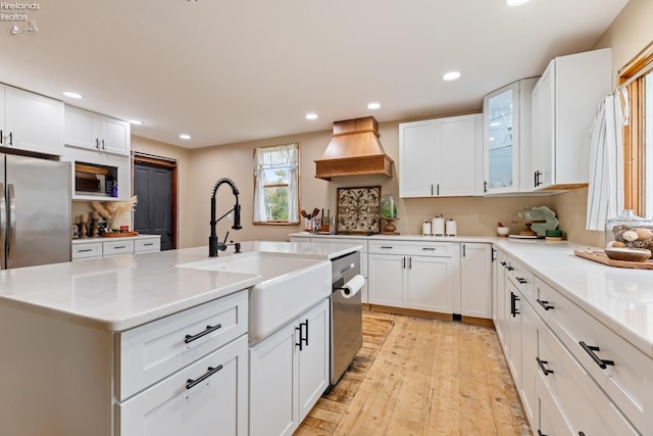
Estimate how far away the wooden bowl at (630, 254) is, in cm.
138.5
